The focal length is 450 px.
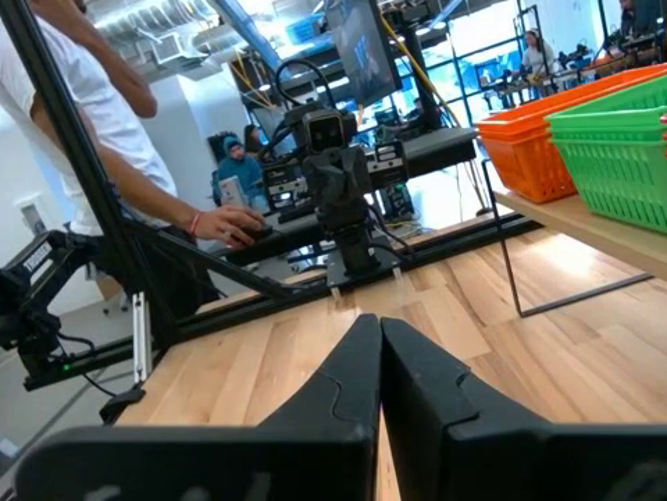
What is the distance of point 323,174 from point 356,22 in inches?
28.99

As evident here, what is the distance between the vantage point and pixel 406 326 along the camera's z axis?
98 millimetres

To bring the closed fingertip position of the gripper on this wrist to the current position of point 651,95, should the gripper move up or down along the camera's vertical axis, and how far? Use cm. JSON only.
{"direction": "up", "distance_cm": 12.4}

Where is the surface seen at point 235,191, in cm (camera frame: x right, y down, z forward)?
(-29.2, -17.6, 135.5)

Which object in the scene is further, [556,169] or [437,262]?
[437,262]

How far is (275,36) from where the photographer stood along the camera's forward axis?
4.650 m

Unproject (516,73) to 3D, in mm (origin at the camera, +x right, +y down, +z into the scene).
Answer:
(1617, -1565, 3961)

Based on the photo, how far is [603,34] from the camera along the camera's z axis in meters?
3.639

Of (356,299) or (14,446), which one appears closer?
(356,299)

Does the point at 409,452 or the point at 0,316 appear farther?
the point at 0,316

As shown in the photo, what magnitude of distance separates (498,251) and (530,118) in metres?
0.405

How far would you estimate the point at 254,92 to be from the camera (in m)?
4.896

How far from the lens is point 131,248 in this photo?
2.448ft

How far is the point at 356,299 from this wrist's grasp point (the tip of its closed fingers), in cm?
61.0

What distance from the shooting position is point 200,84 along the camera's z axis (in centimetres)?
495.0

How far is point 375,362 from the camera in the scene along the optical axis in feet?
0.256

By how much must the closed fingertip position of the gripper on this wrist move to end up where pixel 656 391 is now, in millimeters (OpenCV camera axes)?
(234, 88, 227)

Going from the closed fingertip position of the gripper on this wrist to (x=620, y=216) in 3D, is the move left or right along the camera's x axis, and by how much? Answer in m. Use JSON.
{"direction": "right", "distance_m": 0.165}

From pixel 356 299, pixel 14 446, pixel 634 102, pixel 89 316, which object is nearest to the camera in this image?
pixel 634 102

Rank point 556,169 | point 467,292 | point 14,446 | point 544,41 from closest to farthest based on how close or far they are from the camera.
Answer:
1. point 556,169
2. point 467,292
3. point 14,446
4. point 544,41

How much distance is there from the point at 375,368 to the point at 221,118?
210.62 inches

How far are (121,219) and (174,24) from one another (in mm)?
4381

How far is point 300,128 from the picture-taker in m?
0.613

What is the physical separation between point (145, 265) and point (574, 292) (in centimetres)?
64.7

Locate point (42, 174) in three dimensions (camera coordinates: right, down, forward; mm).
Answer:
(-3128, -813, 4862)

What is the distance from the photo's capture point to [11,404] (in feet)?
10.594

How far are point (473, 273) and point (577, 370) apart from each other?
0.284m
